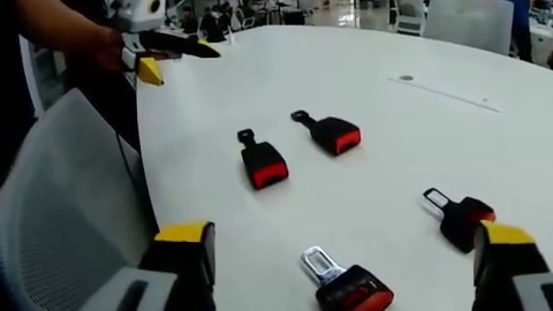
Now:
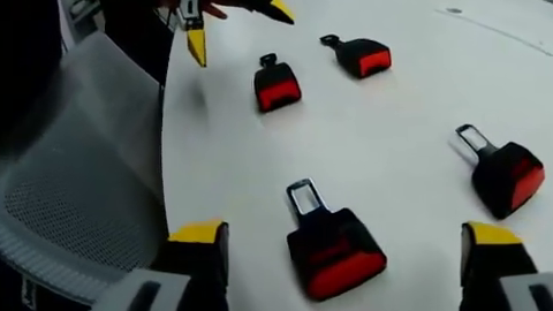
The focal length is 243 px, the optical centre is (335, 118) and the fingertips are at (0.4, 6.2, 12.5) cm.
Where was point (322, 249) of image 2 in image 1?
[348, 295]
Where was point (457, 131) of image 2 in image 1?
[424, 195]
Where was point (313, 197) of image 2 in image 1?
[325, 261]
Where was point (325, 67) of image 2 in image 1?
[301, 144]
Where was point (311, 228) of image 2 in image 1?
[336, 283]
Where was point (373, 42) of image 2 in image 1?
[343, 121]
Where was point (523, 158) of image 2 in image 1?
[478, 208]
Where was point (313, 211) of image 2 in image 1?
[329, 271]
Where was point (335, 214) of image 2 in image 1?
[348, 271]
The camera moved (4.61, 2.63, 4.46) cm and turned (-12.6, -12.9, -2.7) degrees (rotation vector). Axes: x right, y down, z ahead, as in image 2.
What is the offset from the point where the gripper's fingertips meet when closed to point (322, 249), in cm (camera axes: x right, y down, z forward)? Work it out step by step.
Match in image 1: (348, 295)
Lens distortion: significant, but it mostly cancels in the depth
With the camera's turn undone = (348, 295) rotated by (12.6, 12.9, 2.7) degrees = (393, 229)
Disparity in x = 393 − 322 = 71 px
Pixels from centre = 393 − 335 = 58 px
Depth = (focal length × move right − pixels from centre × move ahead) / disparity = (243 × 4.61 − 58 × 4.46) / 71 = (1120.23 − 258.68) / 71 = 861.55 / 71 = 12.1 cm
Right of the camera ≈ -0.7 cm
Down from the camera ≈ 7.2 cm
From the fingertips = (right, down, depth) − fingertips = (-0.7, 7.2, 12.1) − (0.4, 6.2, 12.5) = (-1.1, 1.0, -0.4) cm
Between the fingers? maybe
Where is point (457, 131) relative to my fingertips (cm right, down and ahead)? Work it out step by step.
Match in image 1: (424, 195)
Lens distortion: too large to triangulate
Depth by eye ≈ 18.7 cm
Right of the camera ≈ 10.4 cm
Down from the camera ≈ 1.1 cm
From the fingertips = (right, down, depth) − fingertips = (10.4, 1.1, 18.7) − (0.4, 6.2, 12.5) = (10.0, -5.1, 6.2) cm
Between the fingers? no
